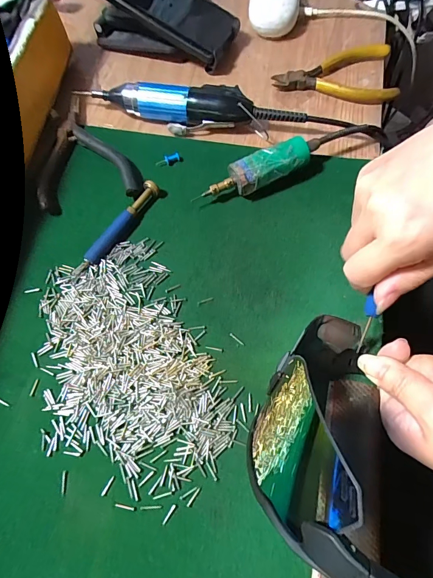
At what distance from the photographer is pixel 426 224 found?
174 mm

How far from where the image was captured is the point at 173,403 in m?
0.235

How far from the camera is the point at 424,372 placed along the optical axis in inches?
8.39

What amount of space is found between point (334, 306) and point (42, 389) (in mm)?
214

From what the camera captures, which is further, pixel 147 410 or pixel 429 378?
pixel 147 410

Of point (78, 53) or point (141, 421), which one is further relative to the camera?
point (78, 53)

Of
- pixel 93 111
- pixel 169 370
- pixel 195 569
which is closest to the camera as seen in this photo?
pixel 195 569

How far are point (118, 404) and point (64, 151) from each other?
24.2 centimetres

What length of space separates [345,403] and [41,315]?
226 millimetres

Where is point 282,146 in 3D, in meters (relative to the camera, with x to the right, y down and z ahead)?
(0.054, -0.116, 0.291)

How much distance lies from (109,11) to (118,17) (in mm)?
12

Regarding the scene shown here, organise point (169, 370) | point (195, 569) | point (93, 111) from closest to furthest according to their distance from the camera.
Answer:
point (195, 569), point (169, 370), point (93, 111)

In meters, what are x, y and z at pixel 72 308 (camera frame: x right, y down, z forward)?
(-0.110, 0.015, 0.271)

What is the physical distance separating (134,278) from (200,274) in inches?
2.03

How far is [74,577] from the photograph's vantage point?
0.200 m

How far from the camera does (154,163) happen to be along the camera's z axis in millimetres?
331

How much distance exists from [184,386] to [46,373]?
0.326ft

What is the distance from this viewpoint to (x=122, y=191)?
31.3 cm

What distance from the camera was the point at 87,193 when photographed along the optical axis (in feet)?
1.057

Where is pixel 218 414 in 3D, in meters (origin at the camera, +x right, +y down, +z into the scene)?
(0.001, 0.081, 0.232)

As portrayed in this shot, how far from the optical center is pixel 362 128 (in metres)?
0.314

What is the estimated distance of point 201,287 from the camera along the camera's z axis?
0.274 metres

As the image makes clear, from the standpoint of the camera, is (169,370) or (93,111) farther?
(93,111)
